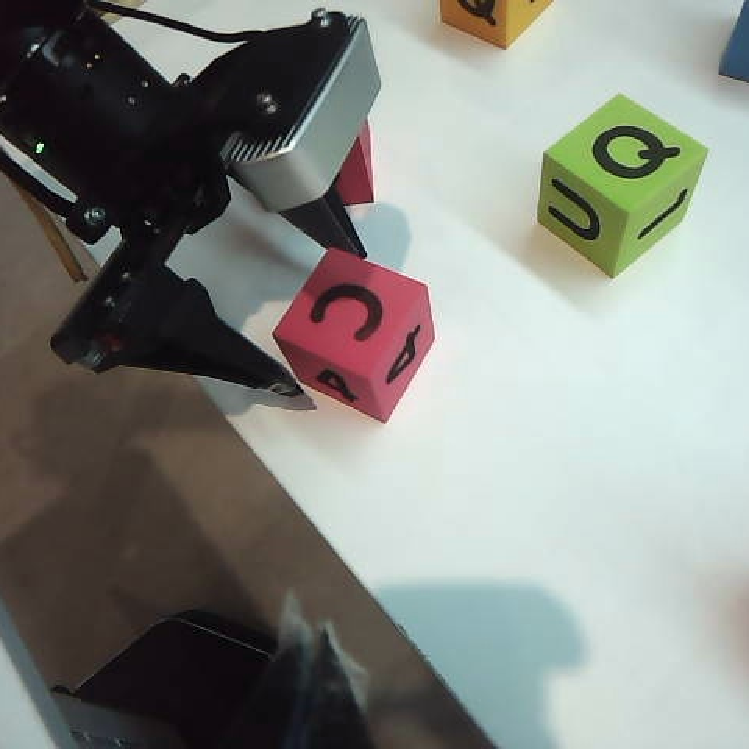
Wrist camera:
### how wide would u say the lime-green block at x=620, y=180 is
A. 11.6 cm
B. 7.2 cm
B

### From the yellow block at x=495, y=27, how far is the lime-green block at x=620, y=180?
A. 27.9 cm
B. 81.3 cm
C. 16.3 cm
D. 47.6 cm
C

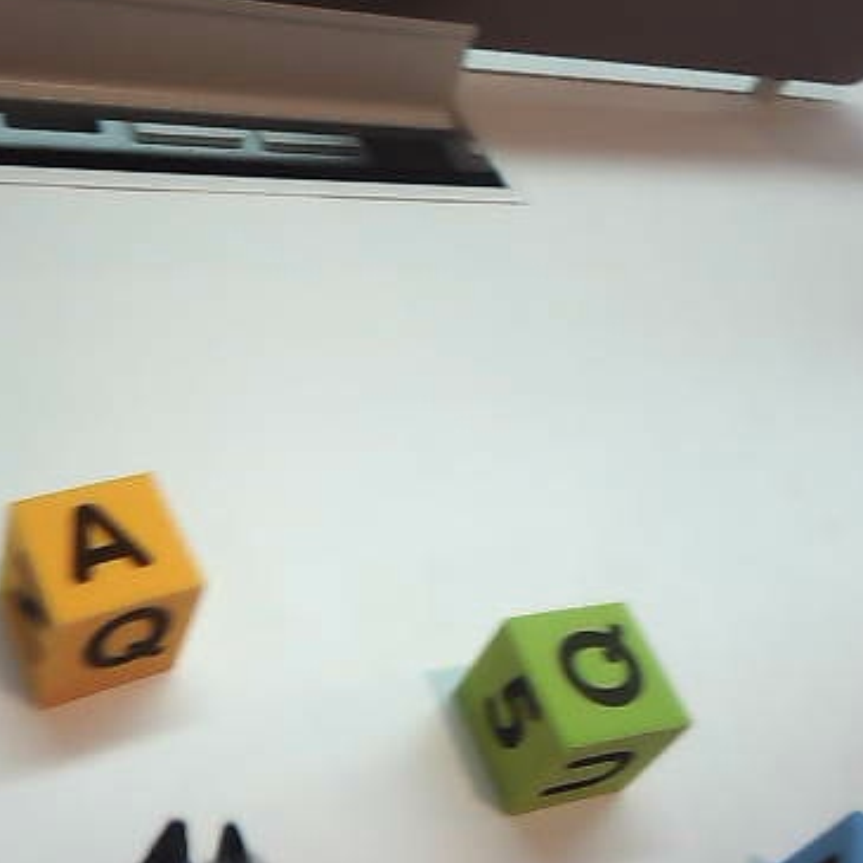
### how wide would u say the block at x=570, y=705 is
A. 7.0 cm
B. 4.7 cm
A

